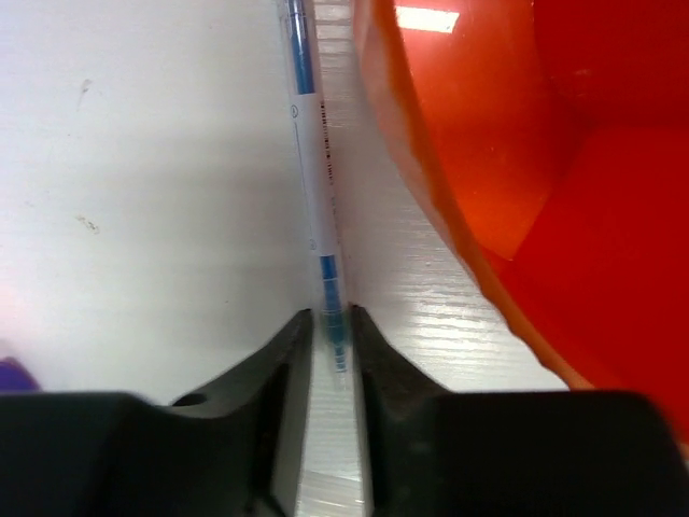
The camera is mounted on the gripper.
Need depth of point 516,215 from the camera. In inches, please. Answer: 5.6 in
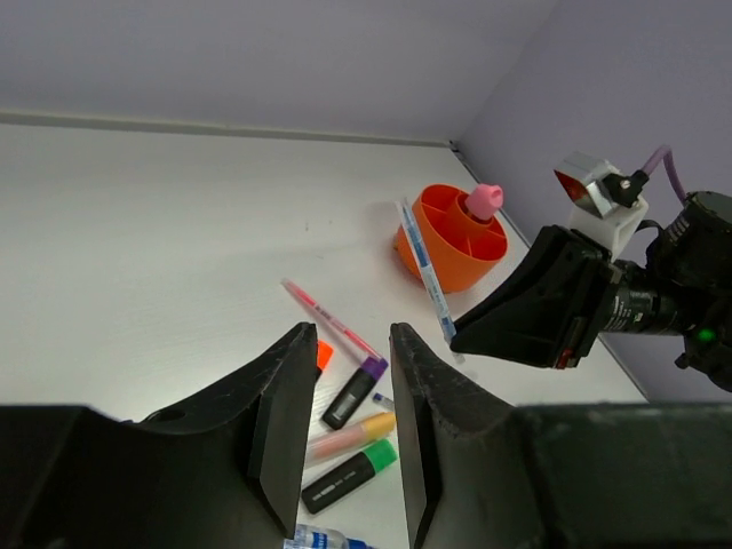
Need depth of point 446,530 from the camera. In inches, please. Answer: 2.6 in
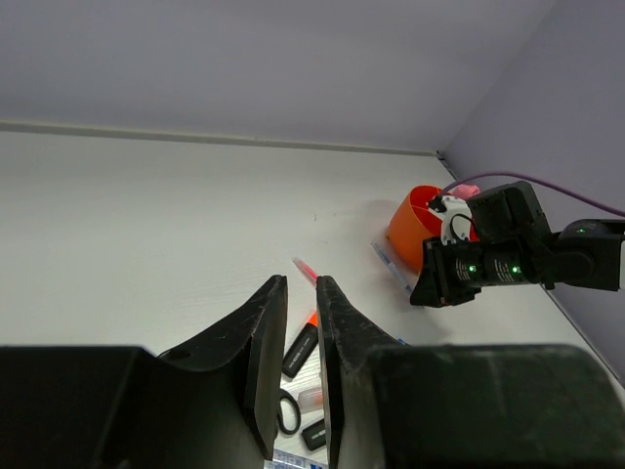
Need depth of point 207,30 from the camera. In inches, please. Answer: 23.0 in
